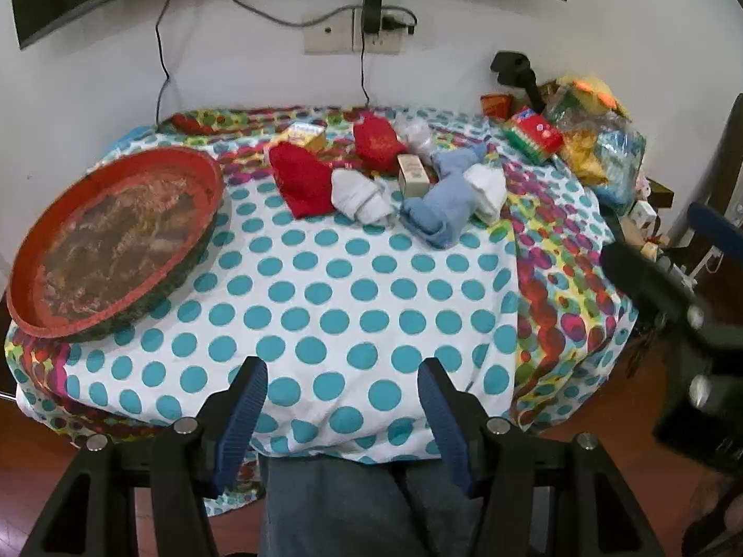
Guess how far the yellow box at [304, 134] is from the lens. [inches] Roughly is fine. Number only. 16
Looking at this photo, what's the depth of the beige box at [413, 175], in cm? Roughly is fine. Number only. 35
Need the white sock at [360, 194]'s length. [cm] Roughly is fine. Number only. 7
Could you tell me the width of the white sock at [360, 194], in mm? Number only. 47
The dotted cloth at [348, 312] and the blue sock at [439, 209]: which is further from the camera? blue sock
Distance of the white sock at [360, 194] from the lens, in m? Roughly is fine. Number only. 0.32
